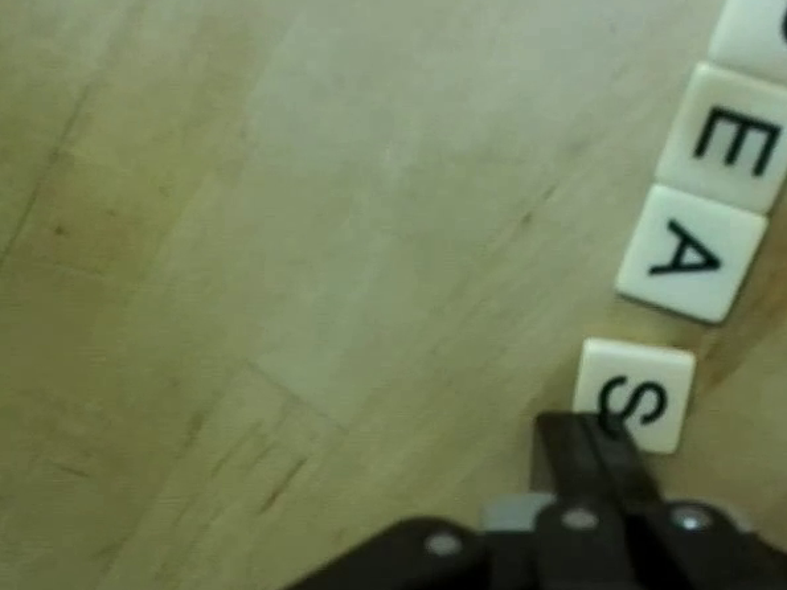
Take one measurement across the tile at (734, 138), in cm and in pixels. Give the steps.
Real size ≈ 1.8 cm
Opposite edges: (716, 199), (754, 78)
Size in pixels = √((754 - 716)² + (199 - 78)²) = 127 px
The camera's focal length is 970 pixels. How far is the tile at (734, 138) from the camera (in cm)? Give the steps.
Distance = focal length × real size / size in pixels = 970 × 1.8 / 127 = 13.7 cm
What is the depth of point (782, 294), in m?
0.161
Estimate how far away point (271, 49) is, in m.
0.156
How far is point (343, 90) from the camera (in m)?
0.157
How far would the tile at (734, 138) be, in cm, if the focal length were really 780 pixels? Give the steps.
Distance = focal length × real size / size in pixels = 780 × 1.8 / 127 = 11.1 cm
